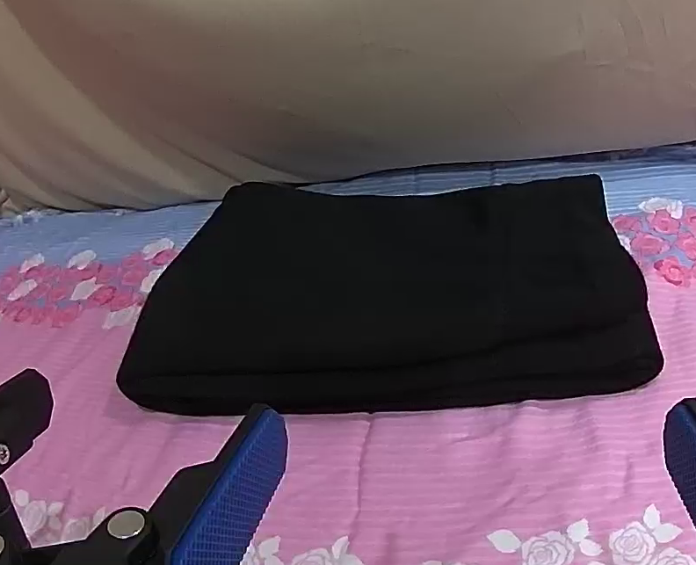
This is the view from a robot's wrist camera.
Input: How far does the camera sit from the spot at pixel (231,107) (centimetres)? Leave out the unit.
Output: 44.8
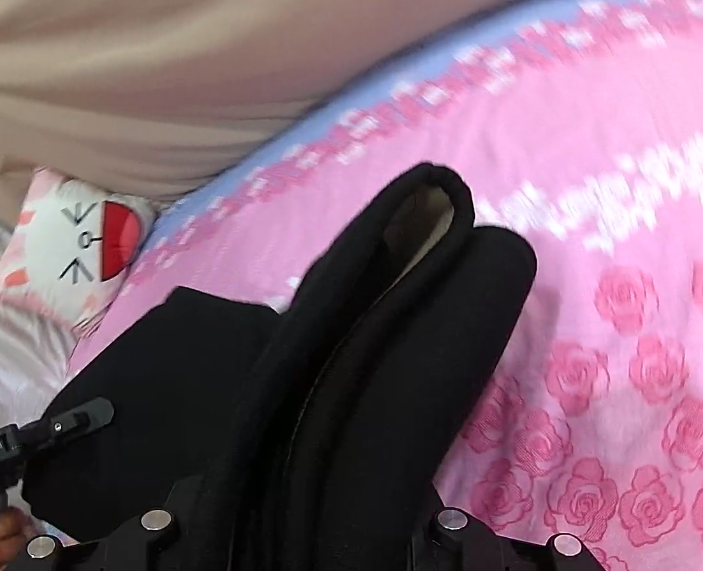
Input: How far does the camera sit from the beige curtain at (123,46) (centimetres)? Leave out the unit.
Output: 41.2
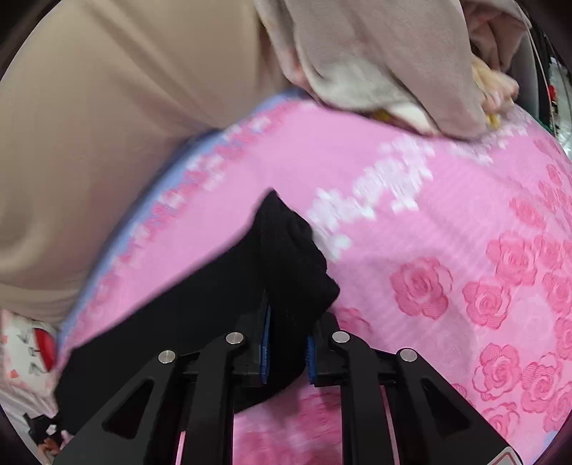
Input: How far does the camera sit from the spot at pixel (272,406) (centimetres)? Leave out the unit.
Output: 10.2
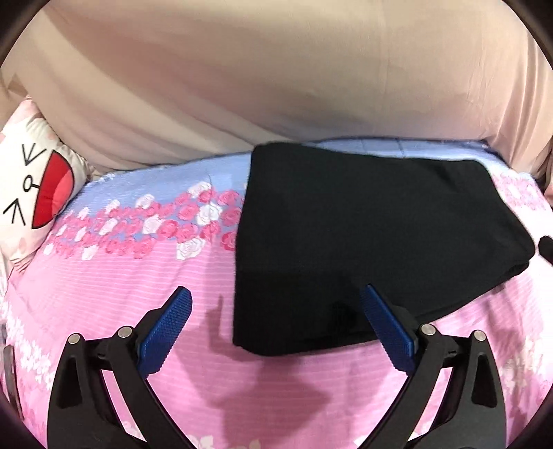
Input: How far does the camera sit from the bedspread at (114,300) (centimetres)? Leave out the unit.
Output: 17.2
